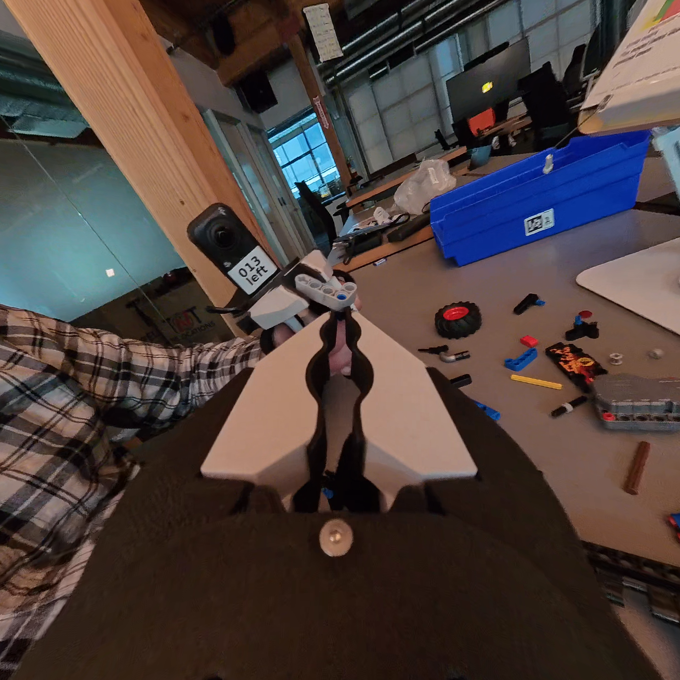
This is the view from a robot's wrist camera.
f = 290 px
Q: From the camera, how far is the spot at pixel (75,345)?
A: 1.1 ft
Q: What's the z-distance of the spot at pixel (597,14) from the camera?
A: 15.4 ft
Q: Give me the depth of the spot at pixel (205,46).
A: 13.0 ft
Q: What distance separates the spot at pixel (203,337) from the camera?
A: 9.7 ft
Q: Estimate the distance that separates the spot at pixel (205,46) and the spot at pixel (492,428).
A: 19.6 ft
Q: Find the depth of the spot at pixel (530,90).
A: 6.5 ft
